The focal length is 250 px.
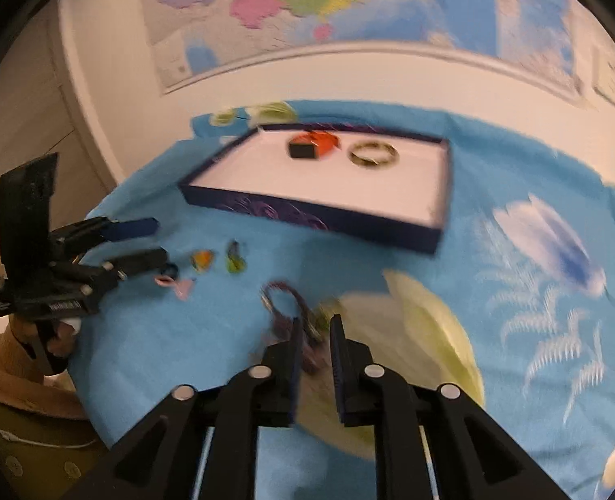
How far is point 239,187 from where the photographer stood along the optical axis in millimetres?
293

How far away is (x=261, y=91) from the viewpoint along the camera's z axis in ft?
1.399

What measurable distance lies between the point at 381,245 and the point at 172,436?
0.185 metres

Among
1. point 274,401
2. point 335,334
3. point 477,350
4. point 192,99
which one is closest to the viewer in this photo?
point 274,401

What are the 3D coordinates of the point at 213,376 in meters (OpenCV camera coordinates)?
(-0.063, 0.083, 0.141)

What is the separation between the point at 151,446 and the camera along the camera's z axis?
0.134 feet

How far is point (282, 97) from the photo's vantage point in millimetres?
420

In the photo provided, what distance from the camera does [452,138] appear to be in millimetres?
305

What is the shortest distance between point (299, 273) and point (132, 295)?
17.4cm

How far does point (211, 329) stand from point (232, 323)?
1.8cm

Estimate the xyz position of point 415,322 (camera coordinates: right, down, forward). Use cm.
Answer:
(6.9, 4.6, 14.3)

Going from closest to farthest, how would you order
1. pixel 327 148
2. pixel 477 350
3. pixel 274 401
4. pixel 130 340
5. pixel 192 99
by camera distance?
pixel 274 401
pixel 477 350
pixel 130 340
pixel 327 148
pixel 192 99

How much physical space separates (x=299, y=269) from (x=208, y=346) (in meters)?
0.090

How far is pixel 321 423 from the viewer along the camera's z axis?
0.371ft

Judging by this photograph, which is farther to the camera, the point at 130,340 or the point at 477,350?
the point at 130,340

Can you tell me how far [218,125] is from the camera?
0.508m

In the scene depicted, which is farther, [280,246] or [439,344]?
[280,246]

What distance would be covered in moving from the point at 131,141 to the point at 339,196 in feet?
3.409

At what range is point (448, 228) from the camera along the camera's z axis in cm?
19.5

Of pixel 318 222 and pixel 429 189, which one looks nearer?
pixel 318 222

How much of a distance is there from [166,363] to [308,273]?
0.132m

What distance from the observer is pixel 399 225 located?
0.169 m

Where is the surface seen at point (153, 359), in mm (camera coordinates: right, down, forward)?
(-122, 84, 154)
